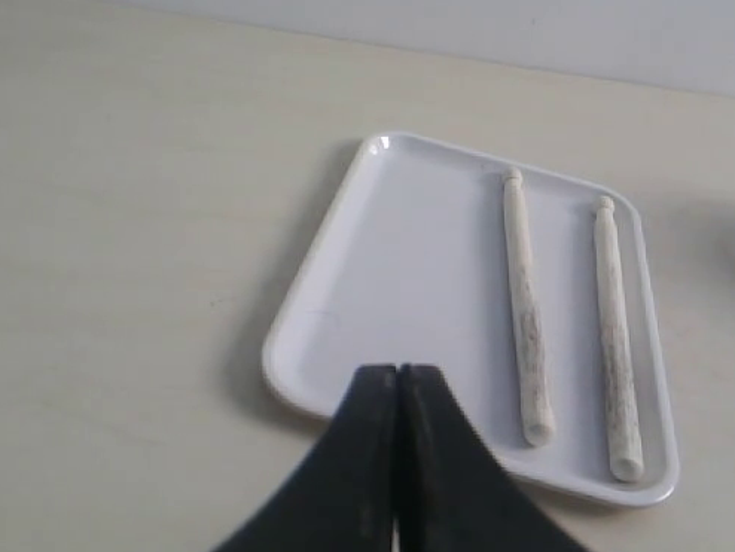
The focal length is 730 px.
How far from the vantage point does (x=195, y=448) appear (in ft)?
1.012

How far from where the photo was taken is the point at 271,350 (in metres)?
0.343

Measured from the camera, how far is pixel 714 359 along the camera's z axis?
40.4 cm

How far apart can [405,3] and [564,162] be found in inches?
7.98

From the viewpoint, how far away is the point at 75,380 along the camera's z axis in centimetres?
32.4

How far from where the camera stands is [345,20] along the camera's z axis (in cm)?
62.6

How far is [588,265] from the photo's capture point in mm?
449

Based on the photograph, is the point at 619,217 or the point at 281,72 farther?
the point at 281,72

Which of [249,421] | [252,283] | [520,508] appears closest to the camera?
[520,508]

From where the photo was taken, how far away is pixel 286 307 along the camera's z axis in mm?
367

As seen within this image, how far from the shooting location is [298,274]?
38.8 centimetres

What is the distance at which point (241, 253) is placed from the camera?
0.402 m

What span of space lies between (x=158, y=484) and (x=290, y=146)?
0.262 m

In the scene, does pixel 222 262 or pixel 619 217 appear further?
pixel 619 217

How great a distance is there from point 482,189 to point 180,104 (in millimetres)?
217

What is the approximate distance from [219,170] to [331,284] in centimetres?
12.0

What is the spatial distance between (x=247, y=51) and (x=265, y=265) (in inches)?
10.44

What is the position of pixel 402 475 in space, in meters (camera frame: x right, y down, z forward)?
(0.005, 0.026, 0.099)

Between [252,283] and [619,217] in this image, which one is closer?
[252,283]

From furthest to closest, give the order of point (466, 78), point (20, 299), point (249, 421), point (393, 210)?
1. point (466, 78)
2. point (393, 210)
3. point (20, 299)
4. point (249, 421)

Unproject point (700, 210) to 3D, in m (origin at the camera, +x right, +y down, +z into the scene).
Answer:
(0.243, -0.048, 0.527)

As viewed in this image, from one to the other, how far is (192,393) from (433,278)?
149 millimetres

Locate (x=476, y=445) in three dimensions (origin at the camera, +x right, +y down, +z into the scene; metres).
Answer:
(0.014, 0.021, 0.092)
